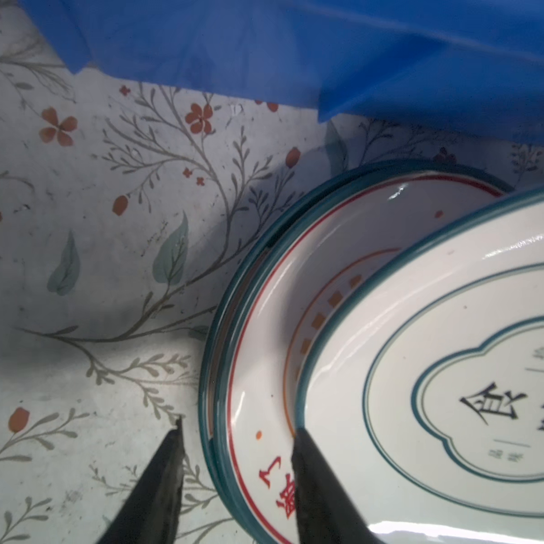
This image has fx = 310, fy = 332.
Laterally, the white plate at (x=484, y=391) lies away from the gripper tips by 104 mm right.
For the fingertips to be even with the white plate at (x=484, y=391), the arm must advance 29 mm.
